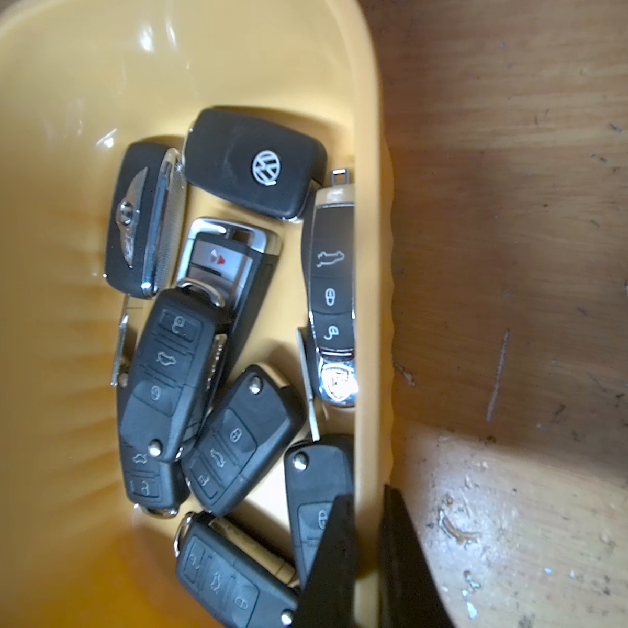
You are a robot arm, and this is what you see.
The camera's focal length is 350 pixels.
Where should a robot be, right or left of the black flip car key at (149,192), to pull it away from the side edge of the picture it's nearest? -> right
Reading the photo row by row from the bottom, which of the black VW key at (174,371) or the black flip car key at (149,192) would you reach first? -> the black VW key
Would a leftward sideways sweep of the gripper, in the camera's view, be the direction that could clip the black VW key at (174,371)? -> yes
